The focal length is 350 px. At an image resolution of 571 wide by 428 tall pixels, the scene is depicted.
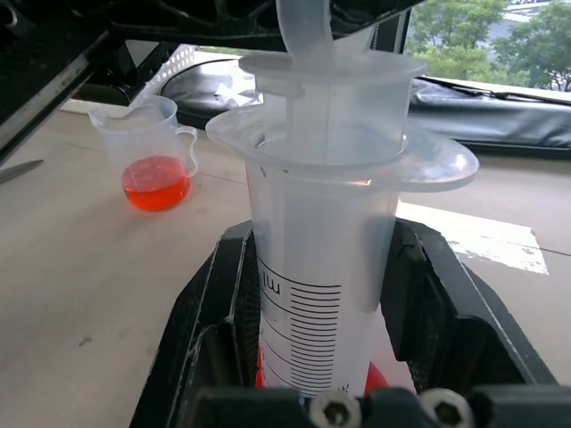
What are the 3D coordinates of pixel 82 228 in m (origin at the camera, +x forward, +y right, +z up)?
(0.294, -0.166, -0.011)

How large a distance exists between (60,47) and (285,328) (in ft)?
0.266

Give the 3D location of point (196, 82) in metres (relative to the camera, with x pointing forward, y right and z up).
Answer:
(0.482, -0.115, 0.182)

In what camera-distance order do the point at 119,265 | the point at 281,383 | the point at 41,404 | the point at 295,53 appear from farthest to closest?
1. the point at 119,265
2. the point at 41,404
3. the point at 281,383
4. the point at 295,53

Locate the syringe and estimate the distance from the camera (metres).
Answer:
[326, 267], 0.077 metres

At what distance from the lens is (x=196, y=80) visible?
0.485 metres

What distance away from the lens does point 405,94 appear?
7.1 cm

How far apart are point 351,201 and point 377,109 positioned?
0.019 meters

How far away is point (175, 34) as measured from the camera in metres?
0.074

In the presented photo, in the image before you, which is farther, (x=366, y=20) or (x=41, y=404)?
(x=41, y=404)

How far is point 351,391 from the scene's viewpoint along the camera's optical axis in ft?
0.336

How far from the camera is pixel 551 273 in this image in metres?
0.276

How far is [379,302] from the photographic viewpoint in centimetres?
9.3

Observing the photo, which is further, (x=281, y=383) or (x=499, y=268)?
(x=499, y=268)

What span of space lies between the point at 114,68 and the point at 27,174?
0.351 meters

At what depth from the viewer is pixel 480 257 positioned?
0.292 meters

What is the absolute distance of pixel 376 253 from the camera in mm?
78

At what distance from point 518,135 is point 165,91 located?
0.437m
